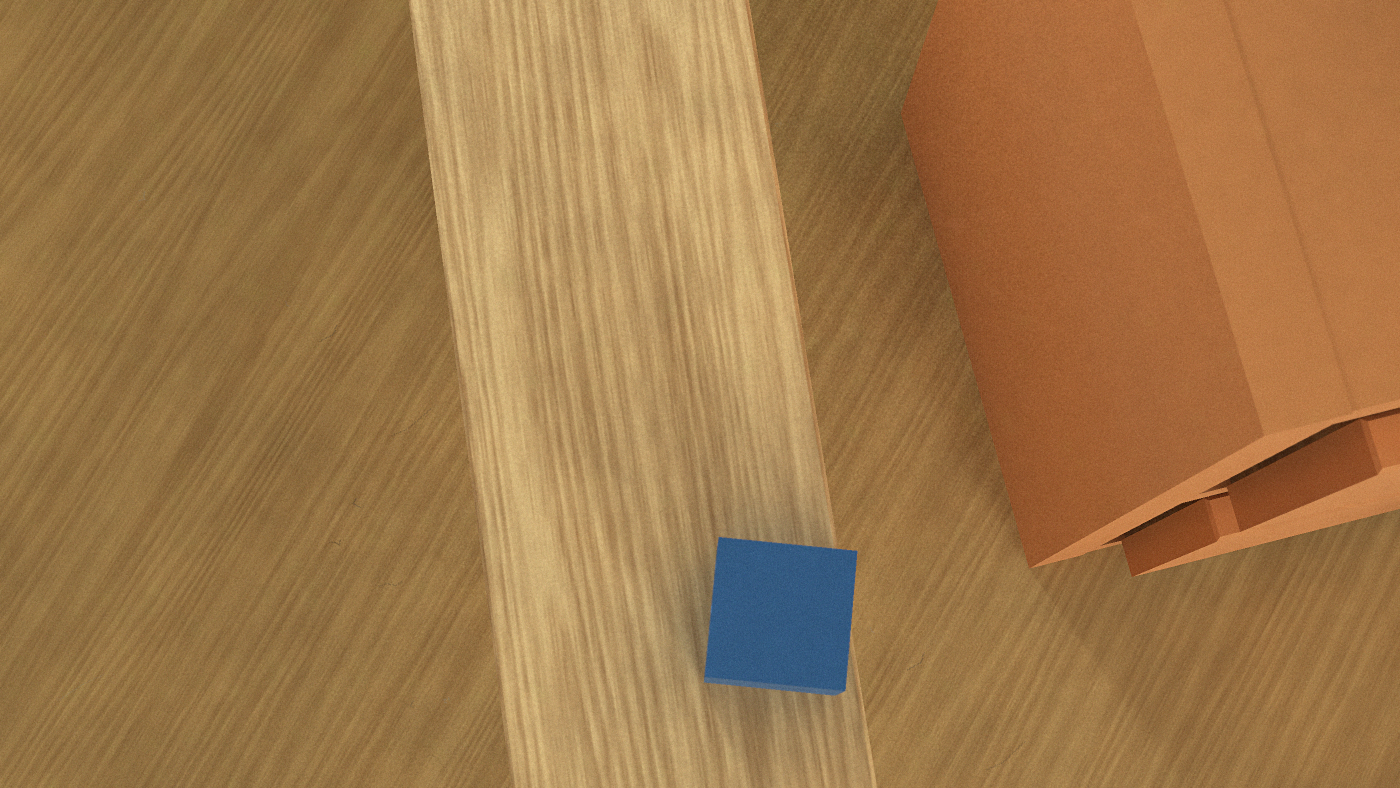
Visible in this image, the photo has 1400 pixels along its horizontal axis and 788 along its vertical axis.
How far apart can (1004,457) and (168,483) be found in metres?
0.273

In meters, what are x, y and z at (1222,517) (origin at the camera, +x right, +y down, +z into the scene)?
(0.139, 0.033, 0.531)

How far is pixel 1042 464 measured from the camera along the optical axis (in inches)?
23.32

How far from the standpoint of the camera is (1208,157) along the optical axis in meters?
0.397

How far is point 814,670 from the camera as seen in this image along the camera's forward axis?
0.421m

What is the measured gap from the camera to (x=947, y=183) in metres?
0.630

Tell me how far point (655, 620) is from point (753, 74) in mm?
131

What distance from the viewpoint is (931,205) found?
0.665m

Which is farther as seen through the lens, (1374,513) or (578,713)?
(1374,513)

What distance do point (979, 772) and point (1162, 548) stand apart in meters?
0.103

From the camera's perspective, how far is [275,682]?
0.643 m

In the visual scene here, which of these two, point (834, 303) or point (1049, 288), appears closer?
point (1049, 288)

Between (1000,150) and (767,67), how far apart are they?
15.4 cm

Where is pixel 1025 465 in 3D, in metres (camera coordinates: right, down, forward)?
(0.100, 0.022, 0.617)

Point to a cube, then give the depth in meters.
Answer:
(781,616), 0.423 meters

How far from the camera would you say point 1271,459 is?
0.476 m

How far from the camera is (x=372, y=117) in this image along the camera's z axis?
67.7cm

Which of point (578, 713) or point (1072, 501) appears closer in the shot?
point (578, 713)
